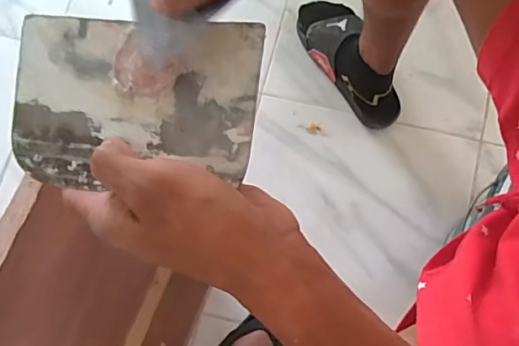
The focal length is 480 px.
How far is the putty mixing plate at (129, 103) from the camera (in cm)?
26.2
